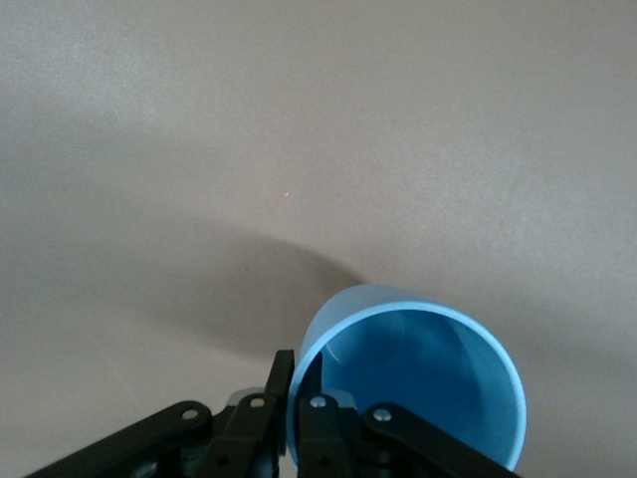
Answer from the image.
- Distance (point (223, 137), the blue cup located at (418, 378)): 6.4 inches
